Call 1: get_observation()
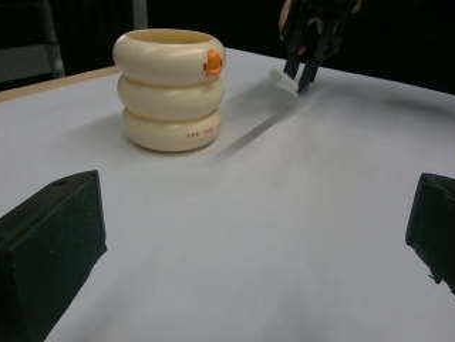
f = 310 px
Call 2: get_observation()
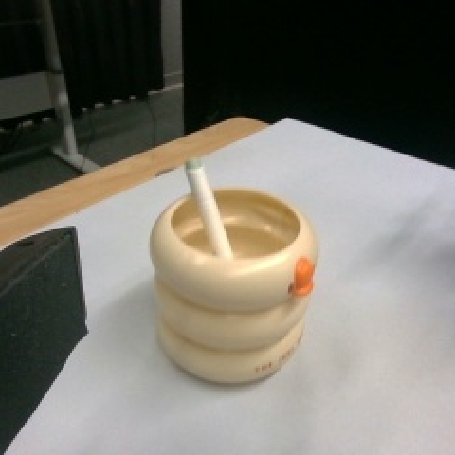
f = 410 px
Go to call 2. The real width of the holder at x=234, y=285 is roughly 11 centimeters.
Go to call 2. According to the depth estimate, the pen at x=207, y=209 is 23 centimeters from the camera.
